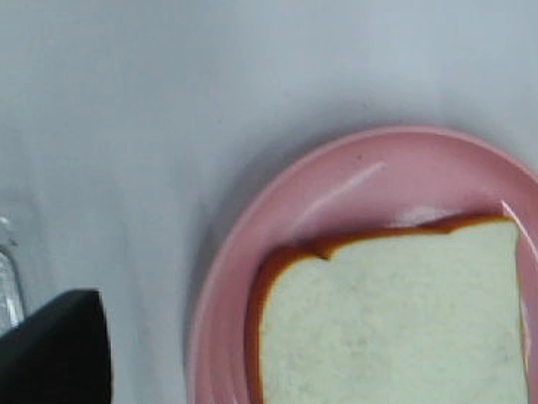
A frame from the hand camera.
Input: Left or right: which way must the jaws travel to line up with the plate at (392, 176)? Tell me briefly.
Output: To line up with the plate at (392, 176), the gripper must shift right.
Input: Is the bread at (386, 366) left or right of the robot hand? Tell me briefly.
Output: For alignment with the bread at (386, 366), the direction of travel is right.
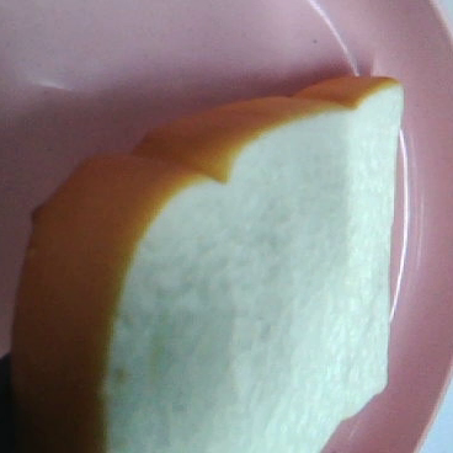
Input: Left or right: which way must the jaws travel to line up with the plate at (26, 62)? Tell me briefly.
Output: To line up with the plate at (26, 62), the gripper must shift left.
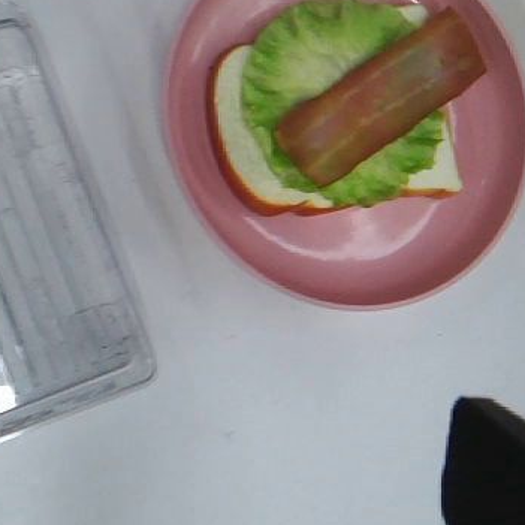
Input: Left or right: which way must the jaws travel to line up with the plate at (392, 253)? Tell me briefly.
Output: To line up with the plate at (392, 253), the gripper must shift right.
